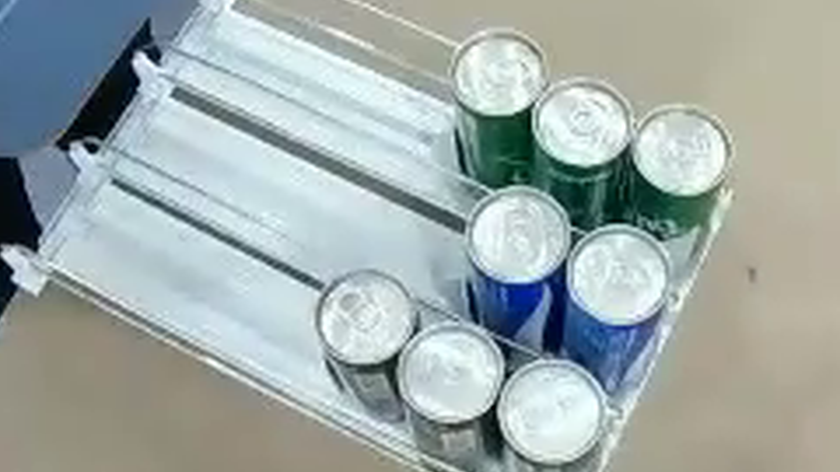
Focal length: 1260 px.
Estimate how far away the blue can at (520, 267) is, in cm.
60.9
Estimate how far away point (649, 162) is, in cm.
62.9
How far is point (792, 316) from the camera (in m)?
0.744
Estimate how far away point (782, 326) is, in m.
0.742
